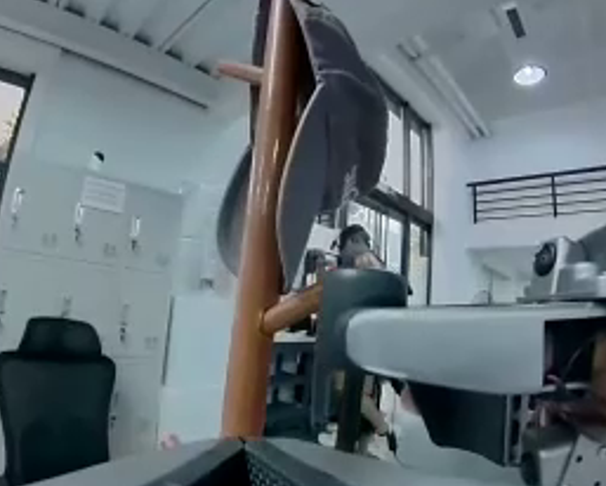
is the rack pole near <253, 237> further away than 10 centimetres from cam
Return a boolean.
True

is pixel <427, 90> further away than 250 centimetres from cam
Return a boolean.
True

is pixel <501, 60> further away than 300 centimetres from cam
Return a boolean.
True

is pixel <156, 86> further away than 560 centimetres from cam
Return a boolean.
False

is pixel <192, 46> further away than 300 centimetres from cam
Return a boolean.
False

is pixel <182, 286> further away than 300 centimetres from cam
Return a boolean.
False

